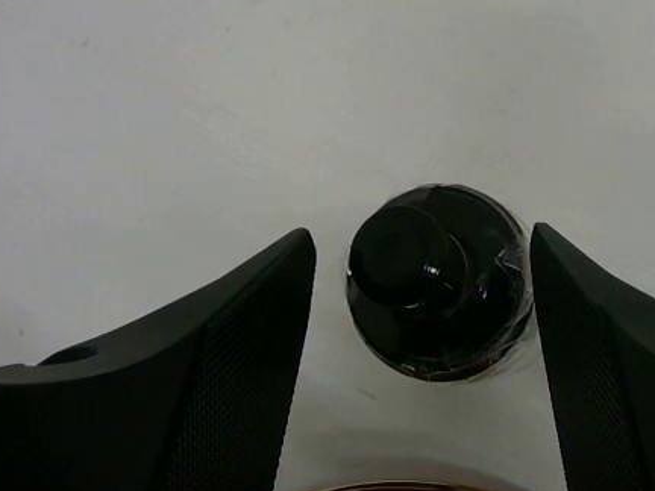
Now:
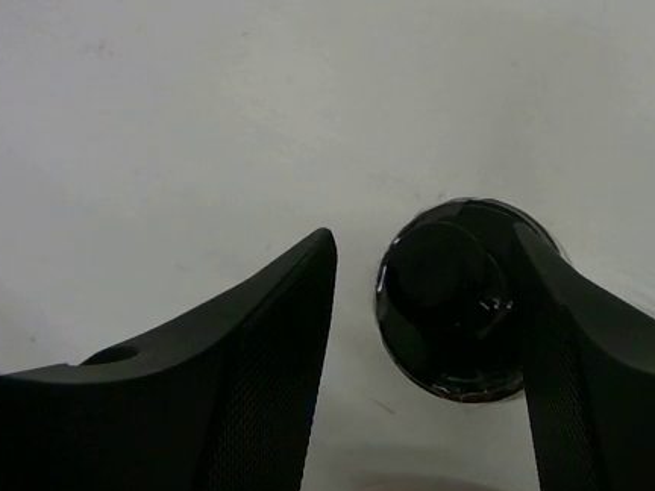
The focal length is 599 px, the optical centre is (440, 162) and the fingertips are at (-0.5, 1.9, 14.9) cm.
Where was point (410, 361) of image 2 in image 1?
[381, 343]
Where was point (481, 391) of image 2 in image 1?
[447, 370]
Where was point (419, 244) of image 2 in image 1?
[381, 227]
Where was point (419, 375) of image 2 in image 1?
[389, 355]
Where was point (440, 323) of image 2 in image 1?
[404, 303]
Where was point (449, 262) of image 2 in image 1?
[410, 244]
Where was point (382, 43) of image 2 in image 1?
[362, 37]
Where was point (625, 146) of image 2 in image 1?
[598, 135]
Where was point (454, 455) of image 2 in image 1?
[432, 436]
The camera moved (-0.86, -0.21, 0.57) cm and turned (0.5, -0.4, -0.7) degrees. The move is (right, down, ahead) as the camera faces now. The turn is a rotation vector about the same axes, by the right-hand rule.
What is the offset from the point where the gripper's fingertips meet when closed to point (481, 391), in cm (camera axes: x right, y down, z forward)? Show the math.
Match in image 1: (447, 370)
Lens distortion: small
With the camera's turn undone = (447, 370) rotated by (-0.5, 0.4, 0.7) degrees = (449, 376)
Shift in x = 449 − 481 = -32 px
Pixels from centre = 449 − 440 = 9 px
Depth = (focal length × move right − pixels from centre × move ahead) ÷ shift = (599 × (-0.86) − 9 × 0.57) ÷ (-32) = (-515.14 − 5.13) ÷ (-32) = -520.27 ÷ (-32) = 16.3 cm
Right of the camera = (x − centre x) × depth ÷ focal length = (481 − 440) × 16.3 ÷ 599 = 1.1 cm
Down from the camera = (y − centre y) × depth ÷ focal length = (391 − 162) × 16.3 ÷ 599 = 6.2 cm
From the fingertips = (right, down, depth) − fingertips = (1.1, 6.2, 16.3) − (-0.5, 1.9, 14.9) = (1.6, 4.3, 1.4) cm
Between the fingers? no
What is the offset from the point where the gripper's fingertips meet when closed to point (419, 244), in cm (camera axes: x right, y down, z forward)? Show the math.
Match in image 1: (381, 227)
Lens distortion: small
With the camera's turn undone = (381, 227) rotated by (-0.5, 0.4, 0.7) degrees = (384, 232)
Shift in x = 384 − 419 = -35 px
Pixels from centre = 384 − 440 = -56 px
Depth = (focal length × move right − pixels from centre × move ahead) ÷ shift = (599 × (-0.86) − (-56) × 0.57) ÷ (-35) = (-515.14 − (-31.92)) ÷ (-35) = -483.22 ÷ (-35) = 13.8 cm
Right of the camera = (x − centre x) × depth ÷ focal length = (419 − 440) × 13.8 ÷ 599 = -0.5 cm
Down from the camera = (y − centre y) × depth ÷ focal length = (244 − 162) × 13.8 ÷ 599 = 1.9 cm
From the fingertips = (right, down, depth) − fingertips = (-0.5, 1.9, 13.8) − (-0.5, 1.9, 14.9) = (0.0, 0.0, -1.1) cm
Between the fingers? yes
